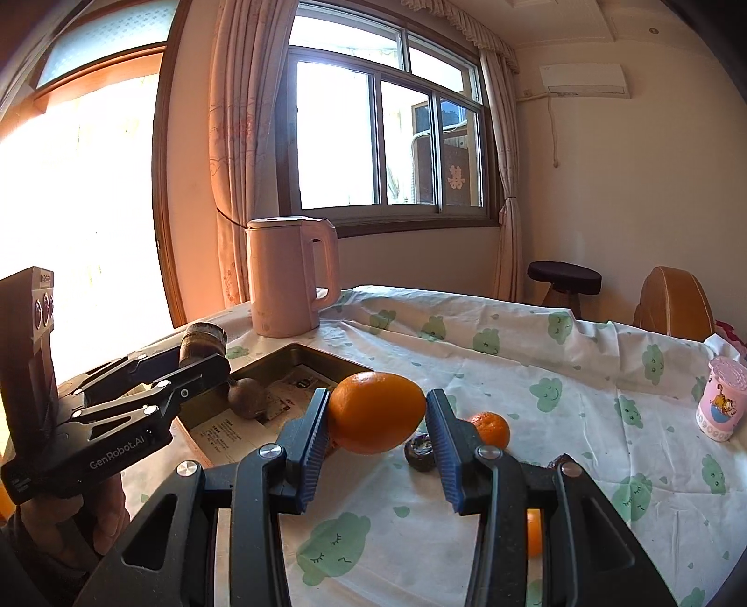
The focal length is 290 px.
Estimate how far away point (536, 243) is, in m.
2.220
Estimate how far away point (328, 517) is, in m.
0.187
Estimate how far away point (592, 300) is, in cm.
193.0
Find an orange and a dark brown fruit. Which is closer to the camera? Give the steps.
Orange: at (374, 409), depth ≈ 9.8 cm
Dark brown fruit: at (419, 449), depth ≈ 23.4 cm
Compare the depths: 9.8 < 23.4
Closer: orange
